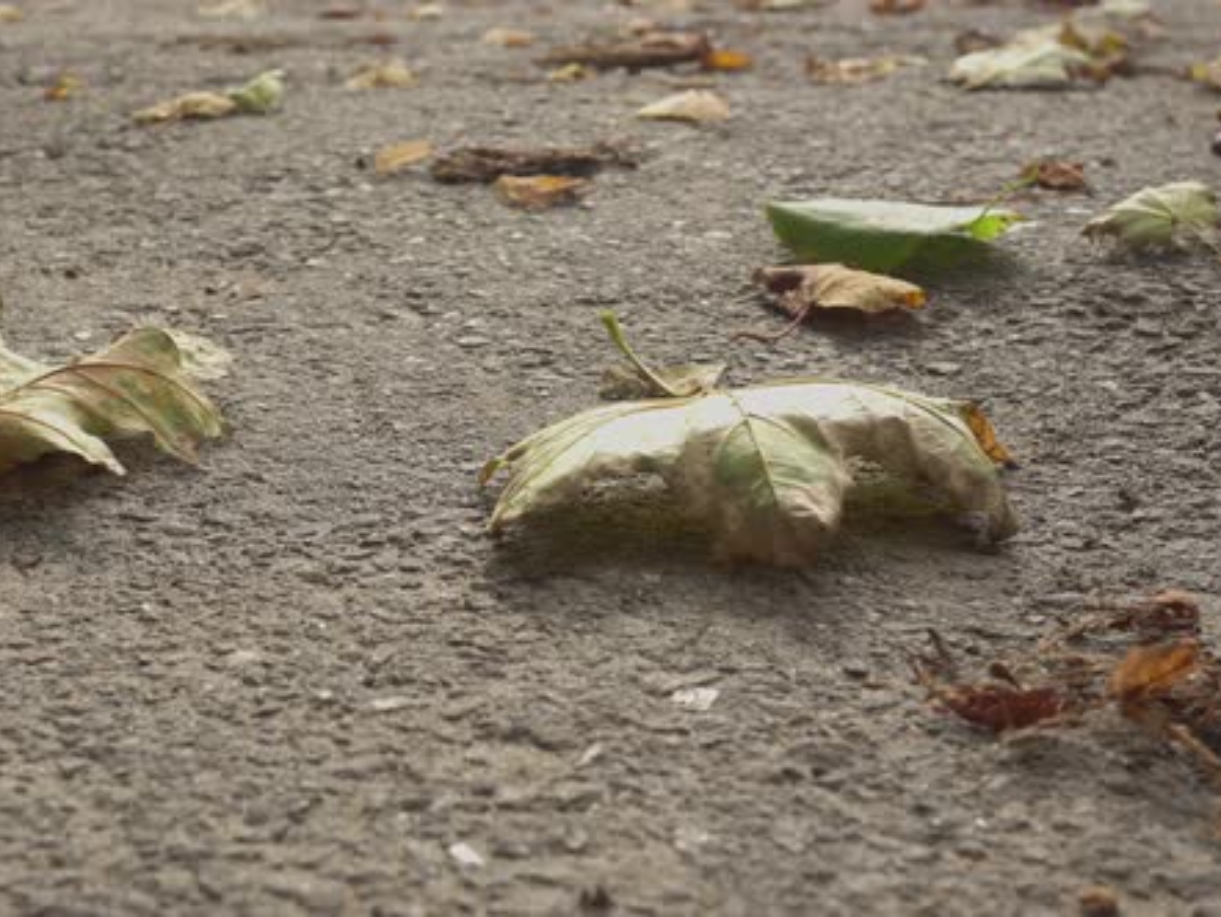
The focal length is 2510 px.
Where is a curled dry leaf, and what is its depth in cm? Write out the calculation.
Location: (769, 465)
Endpoints: (487, 465), (995, 470)
Apparent size = sqrt((995 - 487)**2 + (470 - 465)**2) = 508 px
True size ~ 12.8 cm
Distance = focal length * true size / apparent size = 2510 * 12.8 / 508 = 63.2 cm
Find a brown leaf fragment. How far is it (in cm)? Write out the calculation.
Location: (526, 161)
Endpoints: (432, 167), (633, 158)
Apparent size = sqrt((633 - 432)**2 + (167 - 158)**2) = 201 px
True size ~ 8.2 cm
Distance = focal length * true size / apparent size = 2510 * 8.2 / 201 = 102.4 cm
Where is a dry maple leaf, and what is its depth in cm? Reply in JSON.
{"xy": [17, 396], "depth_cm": 69.3}
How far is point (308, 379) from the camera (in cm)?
76.8
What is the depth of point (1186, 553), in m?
0.65
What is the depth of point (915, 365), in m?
0.77
